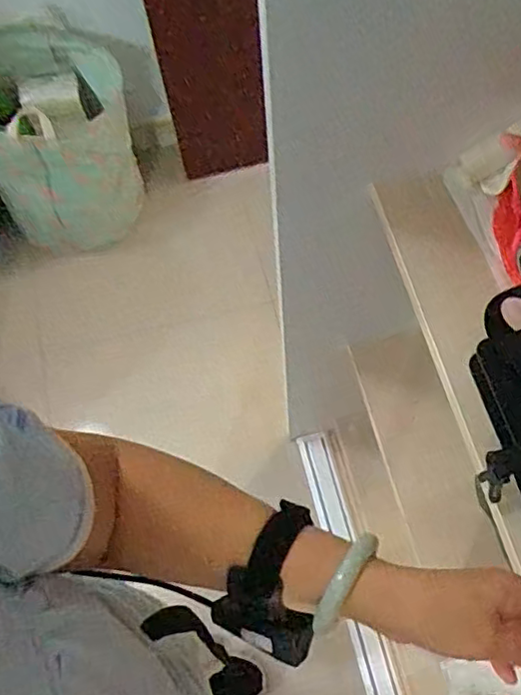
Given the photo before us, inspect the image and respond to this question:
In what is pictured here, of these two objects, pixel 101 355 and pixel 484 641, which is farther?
pixel 101 355

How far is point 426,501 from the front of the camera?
1.118m

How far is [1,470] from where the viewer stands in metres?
0.285

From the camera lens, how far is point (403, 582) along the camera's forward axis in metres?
0.350

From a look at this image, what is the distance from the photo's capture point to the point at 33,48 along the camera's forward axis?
140.0 centimetres

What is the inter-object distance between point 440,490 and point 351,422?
0.308 meters

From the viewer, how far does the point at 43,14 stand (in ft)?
4.458

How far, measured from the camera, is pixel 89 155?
4.813 ft

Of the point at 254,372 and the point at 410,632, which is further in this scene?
the point at 254,372

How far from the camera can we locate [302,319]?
1.270 meters

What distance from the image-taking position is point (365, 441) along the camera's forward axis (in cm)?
137.5

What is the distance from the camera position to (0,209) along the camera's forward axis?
4.912ft

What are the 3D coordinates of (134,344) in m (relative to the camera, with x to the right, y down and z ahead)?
(-0.347, -0.004, 1.767)

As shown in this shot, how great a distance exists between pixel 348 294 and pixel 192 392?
66.7 cm

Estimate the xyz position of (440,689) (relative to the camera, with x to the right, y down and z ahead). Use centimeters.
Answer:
(35.1, 66.7, 111.3)

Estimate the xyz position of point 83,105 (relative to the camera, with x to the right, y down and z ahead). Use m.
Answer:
(-0.403, -0.555, 1.520)

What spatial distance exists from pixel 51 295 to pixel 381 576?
156.5cm

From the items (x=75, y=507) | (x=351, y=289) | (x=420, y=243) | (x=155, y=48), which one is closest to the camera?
(x=75, y=507)

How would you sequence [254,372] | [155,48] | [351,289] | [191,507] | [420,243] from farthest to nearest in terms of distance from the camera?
[254,372]
[155,48]
[351,289]
[420,243]
[191,507]

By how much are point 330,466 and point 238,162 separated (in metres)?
0.885

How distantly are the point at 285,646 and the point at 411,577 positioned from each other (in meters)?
0.107

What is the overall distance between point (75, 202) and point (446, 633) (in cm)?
137.4
